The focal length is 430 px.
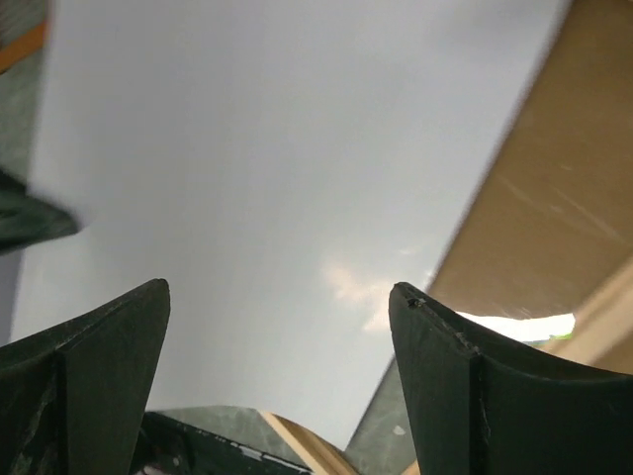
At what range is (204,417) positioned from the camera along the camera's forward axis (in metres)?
0.525

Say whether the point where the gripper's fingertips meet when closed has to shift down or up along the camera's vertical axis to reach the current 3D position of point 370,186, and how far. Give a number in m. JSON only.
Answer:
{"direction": "up", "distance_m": 0.056}

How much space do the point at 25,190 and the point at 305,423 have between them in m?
0.320

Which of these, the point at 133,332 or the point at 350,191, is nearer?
the point at 133,332

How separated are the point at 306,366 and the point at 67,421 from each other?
338mm

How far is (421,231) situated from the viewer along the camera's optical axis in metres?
0.308

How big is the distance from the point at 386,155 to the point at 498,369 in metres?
0.250

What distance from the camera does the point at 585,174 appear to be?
246 millimetres

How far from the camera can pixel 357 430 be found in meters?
0.389

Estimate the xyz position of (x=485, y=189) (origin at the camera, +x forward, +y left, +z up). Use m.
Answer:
(0.277, -0.107, 0.031)

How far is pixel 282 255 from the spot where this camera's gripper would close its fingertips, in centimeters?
23.9

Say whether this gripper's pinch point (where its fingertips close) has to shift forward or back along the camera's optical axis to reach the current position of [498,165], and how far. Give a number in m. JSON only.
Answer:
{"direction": "forward", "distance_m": 0.120}

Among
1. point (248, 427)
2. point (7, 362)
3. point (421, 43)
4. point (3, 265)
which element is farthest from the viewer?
point (3, 265)

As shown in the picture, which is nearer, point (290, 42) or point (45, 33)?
point (290, 42)

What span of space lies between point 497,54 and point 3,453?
0.283 m

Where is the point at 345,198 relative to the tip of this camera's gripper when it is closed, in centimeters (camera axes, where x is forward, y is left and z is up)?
(18.7, -3.5, 4.8)

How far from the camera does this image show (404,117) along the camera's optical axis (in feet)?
0.967

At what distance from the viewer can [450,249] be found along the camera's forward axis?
11.78 inches

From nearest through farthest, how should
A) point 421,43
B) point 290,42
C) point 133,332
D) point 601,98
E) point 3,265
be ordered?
point 133,332
point 601,98
point 421,43
point 290,42
point 3,265

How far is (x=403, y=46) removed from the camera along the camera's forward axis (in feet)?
0.928

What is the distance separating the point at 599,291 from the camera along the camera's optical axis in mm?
255

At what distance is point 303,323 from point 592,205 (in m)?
0.242

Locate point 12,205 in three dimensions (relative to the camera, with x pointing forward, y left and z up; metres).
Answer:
(0.248, 0.184, 0.019)

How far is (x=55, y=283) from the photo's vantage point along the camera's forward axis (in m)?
0.291

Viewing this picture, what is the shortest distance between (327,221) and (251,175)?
0.085 metres

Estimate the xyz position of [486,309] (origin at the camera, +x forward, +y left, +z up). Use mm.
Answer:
(295, -114, -48)

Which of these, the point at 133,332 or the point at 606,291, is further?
the point at 606,291
